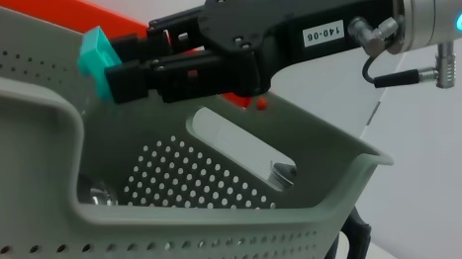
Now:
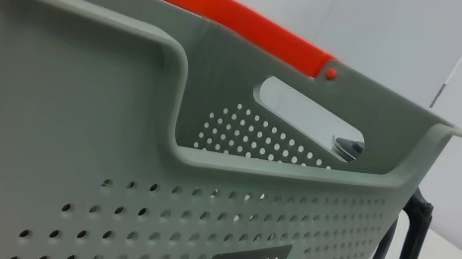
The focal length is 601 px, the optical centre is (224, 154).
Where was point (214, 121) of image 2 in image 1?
[148, 154]
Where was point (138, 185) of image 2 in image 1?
[43, 248]
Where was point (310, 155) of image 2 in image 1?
[245, 185]
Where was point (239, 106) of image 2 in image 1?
[173, 138]
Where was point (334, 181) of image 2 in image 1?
[259, 222]
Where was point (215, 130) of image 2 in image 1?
[149, 164]
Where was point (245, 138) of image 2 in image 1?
[180, 171]
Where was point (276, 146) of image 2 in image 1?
[211, 178]
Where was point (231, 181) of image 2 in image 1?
[148, 233]
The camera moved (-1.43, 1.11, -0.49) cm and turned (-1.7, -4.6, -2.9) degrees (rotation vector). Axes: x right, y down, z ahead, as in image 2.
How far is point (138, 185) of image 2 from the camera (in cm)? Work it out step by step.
Match in image 1: (43, 248)
Lens distortion: small
With the camera's turn undone = (43, 248) rotated by (1.7, 4.6, 2.9) degrees = (91, 220)
Parallax in x = 91 - 138 = -47 px
Pixels from centre = 91 - 224 = -133 px
Depth = (focal length * move right - pixels from centre * move ahead) / parallax = (601 * (-1.43) - (-133) * (-0.49)) / (-47) = (-859.43 - 65.17) / (-47) = -924.6 / (-47) = 19.7 cm
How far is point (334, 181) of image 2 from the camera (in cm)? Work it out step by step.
Match in image 1: (259, 222)
Lens distortion: small
With the camera's turn undone = (259, 222) rotated by (1.7, 4.6, 2.9) degrees = (304, 207)
Parallax in x = 304 - 334 = -30 px
Pixels from centre = 304 - 224 = 80 px
Depth = (focal length * move right - pixels from centre * move ahead) / parallax = (601 * (-1.43) - 80 * (-0.49)) / (-30) = (-859.43 - (-39.2)) / (-30) = -820.23 / (-30) = 27.3 cm
